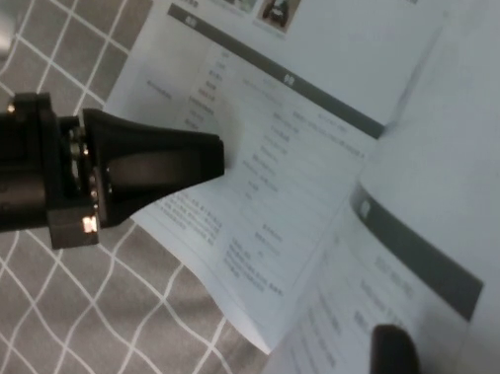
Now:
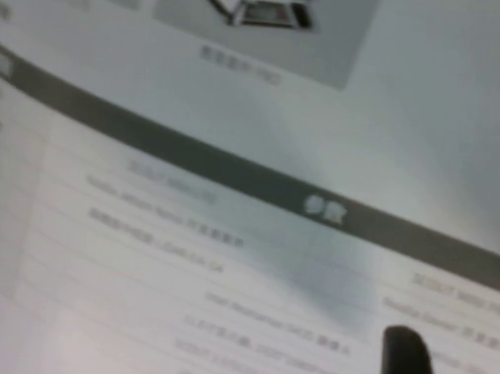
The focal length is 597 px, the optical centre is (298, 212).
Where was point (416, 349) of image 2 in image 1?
on the gripper
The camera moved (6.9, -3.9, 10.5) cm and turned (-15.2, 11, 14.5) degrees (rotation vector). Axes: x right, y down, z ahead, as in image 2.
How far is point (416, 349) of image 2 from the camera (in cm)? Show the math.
Match in image 1: it moves with the camera, so can't triangulate
Depth by eye ≈ 10.5 cm
